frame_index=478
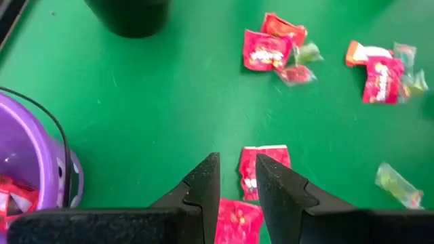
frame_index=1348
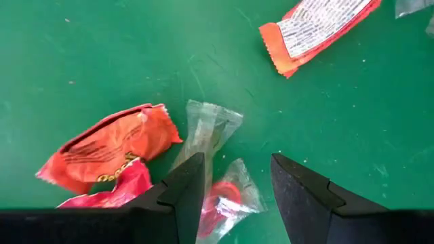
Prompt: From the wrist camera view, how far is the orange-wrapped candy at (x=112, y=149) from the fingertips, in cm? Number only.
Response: 7.9

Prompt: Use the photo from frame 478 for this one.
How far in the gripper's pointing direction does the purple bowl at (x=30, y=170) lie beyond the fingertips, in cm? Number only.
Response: 12.7

